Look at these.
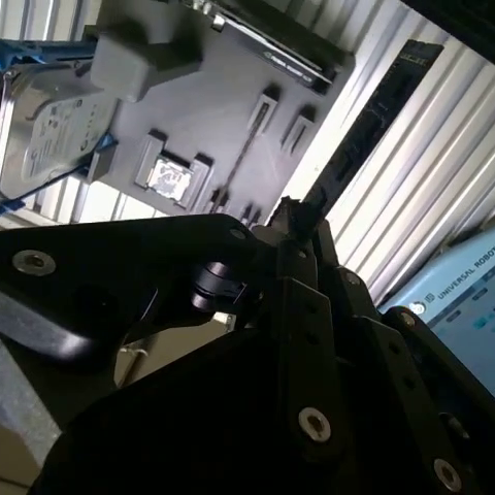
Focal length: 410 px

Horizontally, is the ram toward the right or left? right
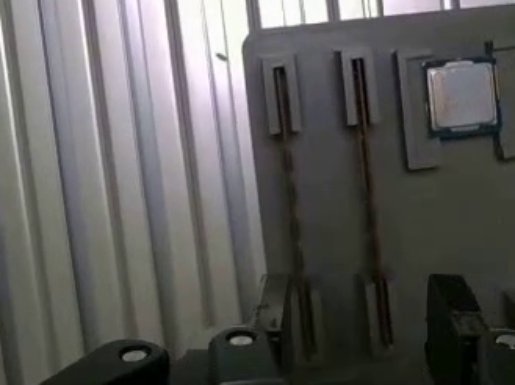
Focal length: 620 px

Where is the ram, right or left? right
